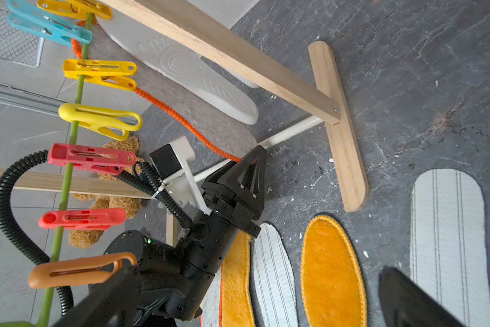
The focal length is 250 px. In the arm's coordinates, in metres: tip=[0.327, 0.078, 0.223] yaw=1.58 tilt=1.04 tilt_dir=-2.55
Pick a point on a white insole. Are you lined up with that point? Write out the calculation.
White insole: at (190, 72)
Going straight down, the gripper lands at: (411, 251)
Offset right in the picture ≈ -0.166 m
Offset up in the picture ≈ 0.184 m
Picture right, in the arm's axes = (cos(yaw), sin(yaw)) = (cos(1.58), sin(1.58)) = (-0.009, 1.000)
Picture up, in the arm's axes = (-sin(yaw), cos(yaw)) = (-1.000, -0.009)
Move = offset right · picture right + offset up · picture up = -0.166 · (-0.009, 1.000) + 0.184 · (-1.000, -0.009) = (-0.183, -0.168) m
Target = tip + move = (0.327, 0.078) + (-0.183, -0.168) = (0.144, -0.090) m
Length of the move = √((-0.183)² + (-0.168)²) = 0.248 m
Lined up (within 0.02 m)? 0.248 ≥ 0.02, so no
